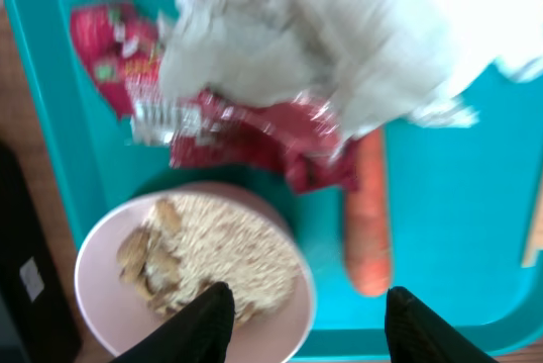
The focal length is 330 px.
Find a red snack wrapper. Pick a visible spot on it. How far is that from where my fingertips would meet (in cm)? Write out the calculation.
Where the fingertips would meet: pixel (307, 299), depth: about 9.5 cm
Red snack wrapper: pixel (282, 138), depth: about 14.4 cm
Ahead = object depth - fingertip depth = 14.4 - 9.5 = 4.9 cm
Right of the fingertips: about -1.2 cm
Down from the fingertips: about -5.3 cm
Straight-line distance = sqrt(ahead^2 + right^2 + down^2) = sqrt(4.9^2 + (-1.2)^2 + (-5.3)^2) = 7.3 cm
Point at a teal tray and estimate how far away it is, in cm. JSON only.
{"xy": [463, 172], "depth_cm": 19.2}
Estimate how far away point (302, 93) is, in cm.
13.8
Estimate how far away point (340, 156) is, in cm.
15.4
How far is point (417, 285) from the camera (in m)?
0.22
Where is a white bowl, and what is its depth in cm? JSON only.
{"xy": [265, 343], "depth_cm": 18.4}
